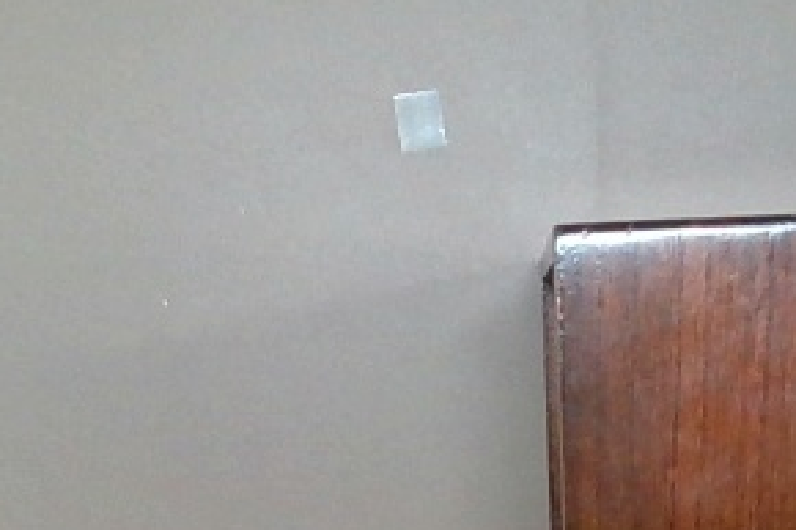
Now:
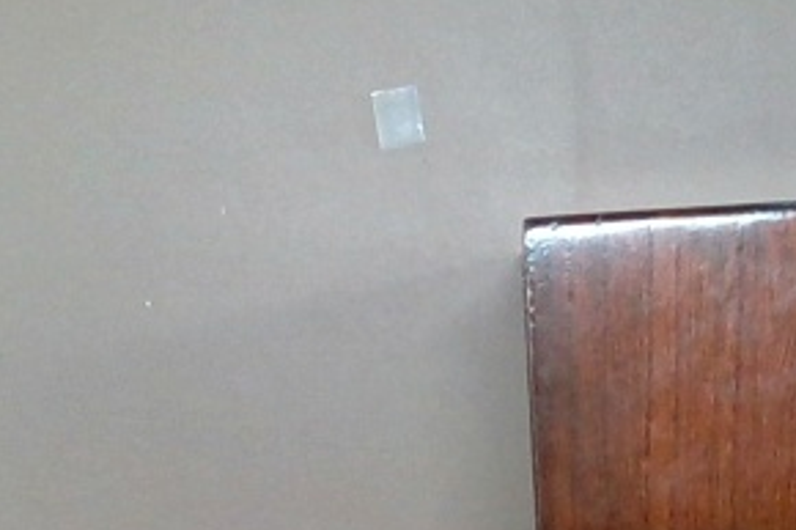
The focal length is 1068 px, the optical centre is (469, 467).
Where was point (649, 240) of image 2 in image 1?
[679, 249]
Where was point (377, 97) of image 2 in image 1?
[399, 100]
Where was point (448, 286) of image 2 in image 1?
[467, 291]
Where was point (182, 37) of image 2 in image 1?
[205, 36]
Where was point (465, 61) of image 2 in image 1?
[488, 66]
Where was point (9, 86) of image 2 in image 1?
[30, 83]
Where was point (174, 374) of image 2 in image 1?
[190, 374]
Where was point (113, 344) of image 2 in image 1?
[130, 343]
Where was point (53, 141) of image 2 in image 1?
[73, 139]
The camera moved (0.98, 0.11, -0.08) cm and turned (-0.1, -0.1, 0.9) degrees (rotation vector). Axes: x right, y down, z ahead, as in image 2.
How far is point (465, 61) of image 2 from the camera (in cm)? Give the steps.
Match in image 1: (488, 66)
Lens distortion: small
With the camera's turn undone = (488, 66) rotated by (0.1, 0.1, -0.9) degrees = (484, 64)
Disparity in x = 484 − 465 = 19 px
Pixels from centre = 484 − 469 = 15 px
Depth = (focal length × move right − pixels from centre × move ahead) / disparity = (1068 × 0.98 − 15 × (-0.08)) / 19 = (1046.64 − (-1.2)) / 19 = 1047.84 / 19 = 55.1 cm
